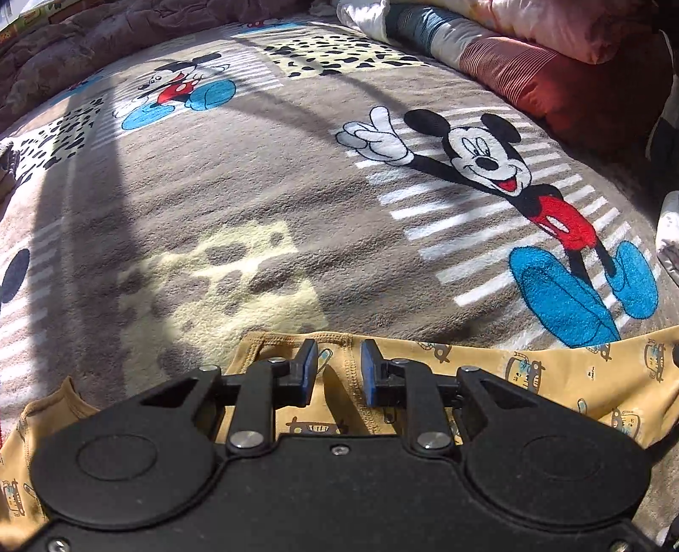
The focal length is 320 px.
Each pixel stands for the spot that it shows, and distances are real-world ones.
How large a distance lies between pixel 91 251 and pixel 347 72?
0.436 meters

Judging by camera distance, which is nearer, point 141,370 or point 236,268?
point 141,370

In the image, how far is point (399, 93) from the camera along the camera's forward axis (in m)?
0.388

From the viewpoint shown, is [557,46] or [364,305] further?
[557,46]

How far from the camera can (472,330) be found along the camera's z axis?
0.628ft

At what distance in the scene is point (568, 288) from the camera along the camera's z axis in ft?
0.704

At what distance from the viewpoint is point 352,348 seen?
0.168 metres

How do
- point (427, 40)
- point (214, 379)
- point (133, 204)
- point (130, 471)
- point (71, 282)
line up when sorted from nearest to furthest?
point (130, 471) → point (214, 379) → point (71, 282) → point (133, 204) → point (427, 40)

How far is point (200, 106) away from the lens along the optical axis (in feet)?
1.197

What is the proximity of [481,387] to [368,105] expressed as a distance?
0.373 m

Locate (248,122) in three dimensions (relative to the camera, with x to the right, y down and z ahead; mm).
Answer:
(-108, -175, 327)

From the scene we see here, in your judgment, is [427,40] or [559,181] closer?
[559,181]

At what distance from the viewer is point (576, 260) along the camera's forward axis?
0.770ft

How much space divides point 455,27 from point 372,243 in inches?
19.99

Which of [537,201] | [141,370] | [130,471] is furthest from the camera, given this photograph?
[537,201]

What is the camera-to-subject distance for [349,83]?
401 mm

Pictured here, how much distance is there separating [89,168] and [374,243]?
14.21 inches

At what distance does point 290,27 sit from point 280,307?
0.824 m

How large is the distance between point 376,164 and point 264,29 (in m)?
0.711

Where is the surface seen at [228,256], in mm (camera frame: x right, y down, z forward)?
(-82, -13, 219)

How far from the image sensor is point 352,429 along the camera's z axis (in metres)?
0.146

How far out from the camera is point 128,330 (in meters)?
0.180

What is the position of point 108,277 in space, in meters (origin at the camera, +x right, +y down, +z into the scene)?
(-0.185, 0.003, 0.201)
